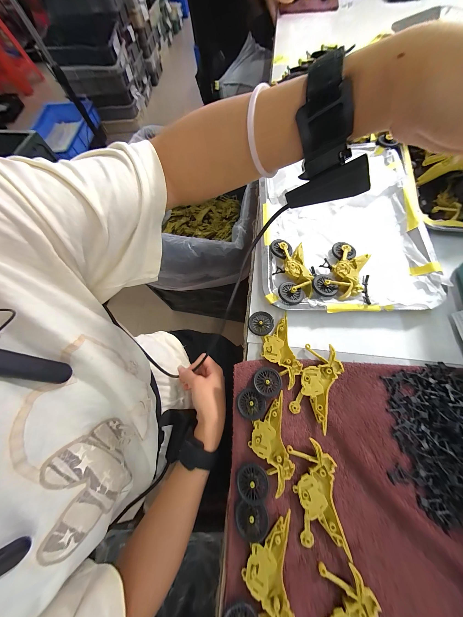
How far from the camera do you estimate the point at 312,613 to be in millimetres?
201

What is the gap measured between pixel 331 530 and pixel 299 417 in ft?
0.358

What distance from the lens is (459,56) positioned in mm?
102

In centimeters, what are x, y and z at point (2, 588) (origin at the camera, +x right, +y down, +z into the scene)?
(-15.7, 19.1, 13.7)

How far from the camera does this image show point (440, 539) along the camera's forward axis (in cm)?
20.8

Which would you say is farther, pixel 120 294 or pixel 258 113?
pixel 120 294

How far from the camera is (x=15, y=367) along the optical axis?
0.157 meters

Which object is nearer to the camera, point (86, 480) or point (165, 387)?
point (86, 480)

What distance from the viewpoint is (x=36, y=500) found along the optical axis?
0.157 m

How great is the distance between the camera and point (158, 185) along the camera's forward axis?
8.05 inches

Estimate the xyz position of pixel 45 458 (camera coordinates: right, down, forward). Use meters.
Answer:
(-0.151, 0.122, 0.163)

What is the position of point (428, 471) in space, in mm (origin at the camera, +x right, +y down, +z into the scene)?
(227, 187, 231)

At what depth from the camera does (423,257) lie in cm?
31.2

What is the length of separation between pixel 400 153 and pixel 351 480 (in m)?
0.563

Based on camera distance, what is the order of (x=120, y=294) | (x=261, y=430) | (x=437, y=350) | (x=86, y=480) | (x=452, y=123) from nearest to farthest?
1. (x=452, y=123)
2. (x=86, y=480)
3. (x=261, y=430)
4. (x=437, y=350)
5. (x=120, y=294)

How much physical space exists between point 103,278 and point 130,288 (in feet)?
3.274

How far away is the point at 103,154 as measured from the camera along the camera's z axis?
0.620 feet

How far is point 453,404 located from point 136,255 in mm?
418

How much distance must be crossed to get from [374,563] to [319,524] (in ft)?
0.199

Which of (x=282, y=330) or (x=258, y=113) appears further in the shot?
(x=282, y=330)

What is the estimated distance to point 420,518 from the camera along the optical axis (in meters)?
0.214

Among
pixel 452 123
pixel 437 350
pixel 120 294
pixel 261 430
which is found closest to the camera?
pixel 452 123

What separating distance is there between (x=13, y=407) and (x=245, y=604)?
0.289 meters
